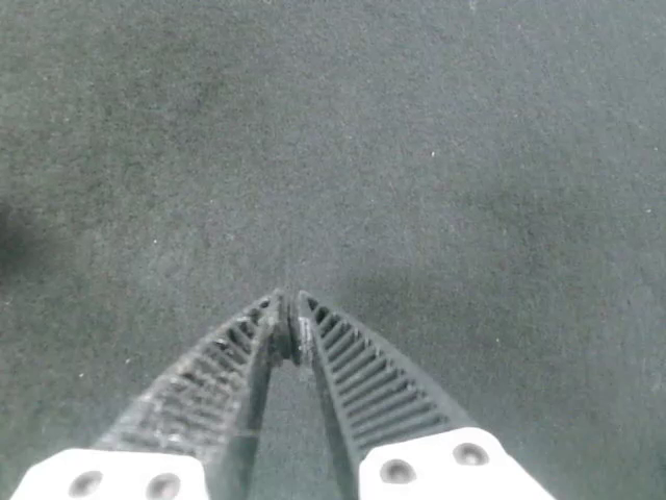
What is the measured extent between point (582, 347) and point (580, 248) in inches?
1.68

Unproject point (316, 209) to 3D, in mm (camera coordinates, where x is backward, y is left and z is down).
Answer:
(-192, 4, -13)

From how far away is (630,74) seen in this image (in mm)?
233

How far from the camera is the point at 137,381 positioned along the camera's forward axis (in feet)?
0.539

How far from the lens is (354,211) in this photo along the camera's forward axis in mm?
193

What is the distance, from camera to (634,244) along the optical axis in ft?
0.671

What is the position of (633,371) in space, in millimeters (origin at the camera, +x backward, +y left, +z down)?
(-187, -121, 51)

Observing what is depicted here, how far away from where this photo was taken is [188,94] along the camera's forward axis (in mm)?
200

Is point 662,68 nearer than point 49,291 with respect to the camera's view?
No

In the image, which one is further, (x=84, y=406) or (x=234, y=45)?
(x=234, y=45)

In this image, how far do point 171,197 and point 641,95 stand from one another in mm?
221

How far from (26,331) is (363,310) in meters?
0.120

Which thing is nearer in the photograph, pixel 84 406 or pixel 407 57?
pixel 84 406

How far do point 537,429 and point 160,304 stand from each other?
146 mm

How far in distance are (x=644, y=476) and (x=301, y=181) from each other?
169 mm

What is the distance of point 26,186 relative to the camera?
180 mm

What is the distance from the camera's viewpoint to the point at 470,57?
0.722ft

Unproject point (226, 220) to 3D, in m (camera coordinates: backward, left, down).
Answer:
(-0.186, 0.040, -0.009)

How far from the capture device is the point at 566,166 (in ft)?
0.697

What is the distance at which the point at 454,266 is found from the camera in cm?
19.2

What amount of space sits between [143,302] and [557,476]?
0.163 metres
